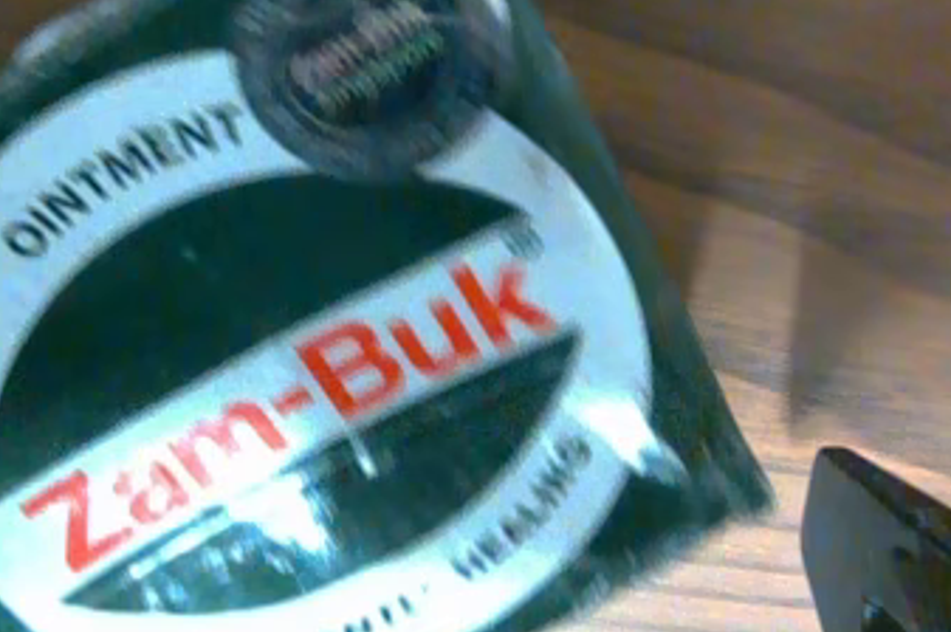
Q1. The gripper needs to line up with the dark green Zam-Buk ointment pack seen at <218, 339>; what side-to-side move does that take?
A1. left: 1.3 centimeters

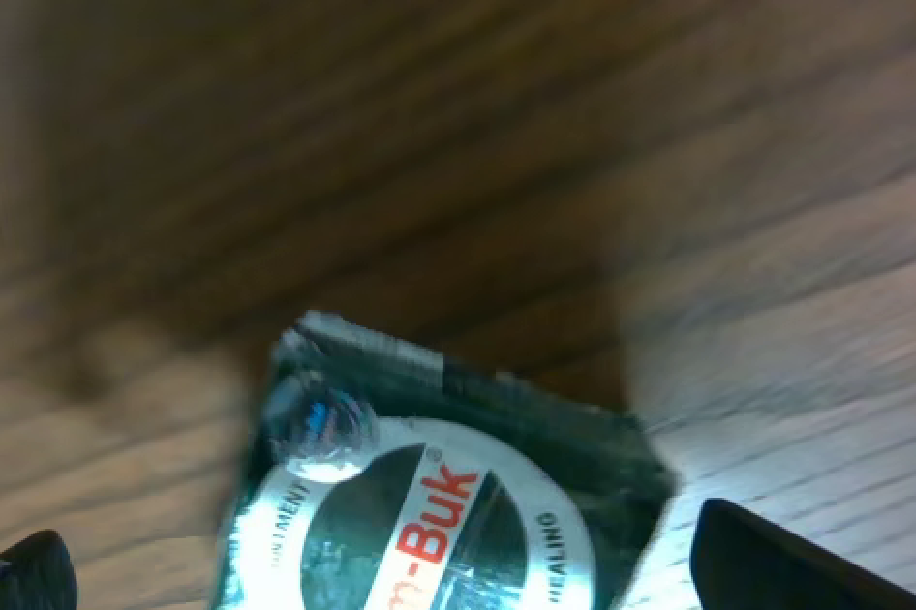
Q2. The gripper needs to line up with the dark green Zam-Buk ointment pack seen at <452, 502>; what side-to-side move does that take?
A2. right: 1.3 centimeters

